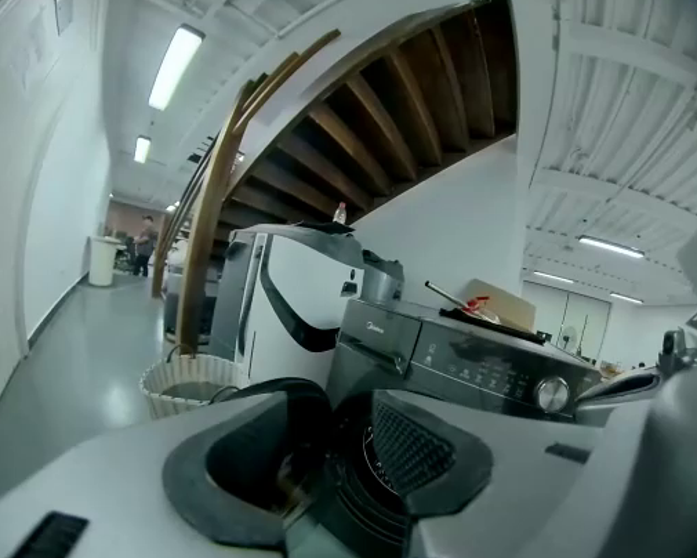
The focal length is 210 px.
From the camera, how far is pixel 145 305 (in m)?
1.873

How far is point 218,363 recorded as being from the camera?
2.688ft

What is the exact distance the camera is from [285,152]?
1223mm

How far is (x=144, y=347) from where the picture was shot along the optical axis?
1.178 metres

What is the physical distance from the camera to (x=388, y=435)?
7.9 cm

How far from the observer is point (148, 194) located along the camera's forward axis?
2.848 meters

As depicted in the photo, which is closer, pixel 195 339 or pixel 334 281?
pixel 334 281

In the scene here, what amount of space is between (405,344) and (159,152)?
15.302 feet

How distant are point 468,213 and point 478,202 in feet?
0.440

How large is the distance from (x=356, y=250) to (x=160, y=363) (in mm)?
991

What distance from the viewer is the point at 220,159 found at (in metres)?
1.261

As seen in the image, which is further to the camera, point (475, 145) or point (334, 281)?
point (475, 145)

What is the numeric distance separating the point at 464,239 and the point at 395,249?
1.997 ft

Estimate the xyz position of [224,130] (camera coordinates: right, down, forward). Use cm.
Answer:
(-91.7, -115.0, 124.9)

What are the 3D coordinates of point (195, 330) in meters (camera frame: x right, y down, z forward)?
(-1.148, 0.382, 1.304)

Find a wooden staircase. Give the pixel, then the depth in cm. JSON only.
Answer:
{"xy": [414, 104], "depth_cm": 110.7}

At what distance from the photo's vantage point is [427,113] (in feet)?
4.071

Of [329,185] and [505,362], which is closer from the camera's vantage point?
[505,362]
